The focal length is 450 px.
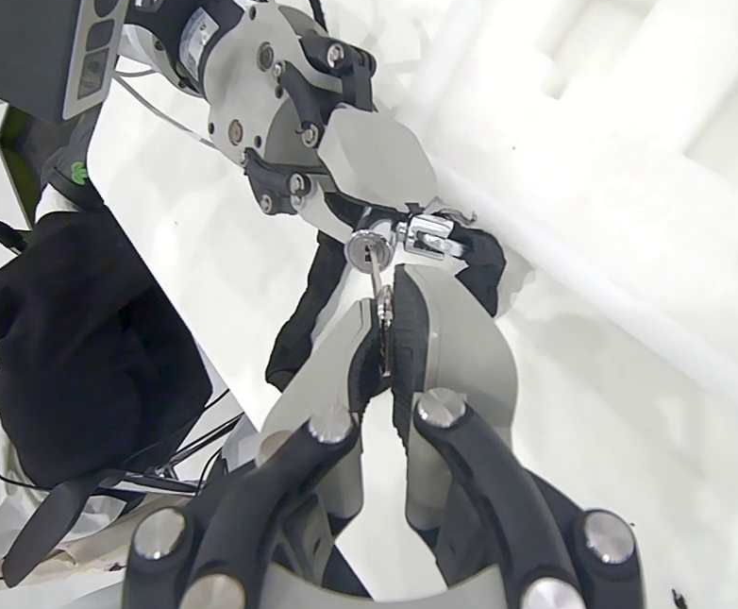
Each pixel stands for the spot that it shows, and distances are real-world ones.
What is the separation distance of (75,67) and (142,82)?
1.227ft

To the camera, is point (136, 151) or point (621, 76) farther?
point (136, 151)

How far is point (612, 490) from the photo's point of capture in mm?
237

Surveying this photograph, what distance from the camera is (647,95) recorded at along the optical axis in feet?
0.624

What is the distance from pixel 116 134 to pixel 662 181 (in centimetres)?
53.0

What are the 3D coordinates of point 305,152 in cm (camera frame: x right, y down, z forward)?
(-3.1, -6.8, 20.9)

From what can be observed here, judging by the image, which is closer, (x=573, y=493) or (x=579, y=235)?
(x=579, y=235)

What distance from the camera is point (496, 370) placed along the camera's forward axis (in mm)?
97

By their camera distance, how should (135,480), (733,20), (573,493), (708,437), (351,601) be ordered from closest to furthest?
1. (351,601)
2. (733,20)
3. (708,437)
4. (573,493)
5. (135,480)

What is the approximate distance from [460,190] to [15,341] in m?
0.477

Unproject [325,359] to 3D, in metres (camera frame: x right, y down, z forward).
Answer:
(-0.011, 0.013, 0.107)

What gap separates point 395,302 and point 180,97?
16.25 inches

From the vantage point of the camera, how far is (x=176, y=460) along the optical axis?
81.7 centimetres

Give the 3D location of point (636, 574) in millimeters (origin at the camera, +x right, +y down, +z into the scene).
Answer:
(39, 40, 63)

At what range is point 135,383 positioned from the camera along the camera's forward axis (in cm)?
64.1

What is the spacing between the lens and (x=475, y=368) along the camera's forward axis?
0.096 meters

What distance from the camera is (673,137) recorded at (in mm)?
186

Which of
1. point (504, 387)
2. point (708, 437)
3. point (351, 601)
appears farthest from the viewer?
point (708, 437)

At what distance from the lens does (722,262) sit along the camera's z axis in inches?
6.94

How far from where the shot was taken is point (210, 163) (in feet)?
1.362

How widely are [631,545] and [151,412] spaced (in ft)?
2.346

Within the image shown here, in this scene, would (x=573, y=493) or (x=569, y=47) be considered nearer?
(x=569, y=47)

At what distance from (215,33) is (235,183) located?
189 millimetres
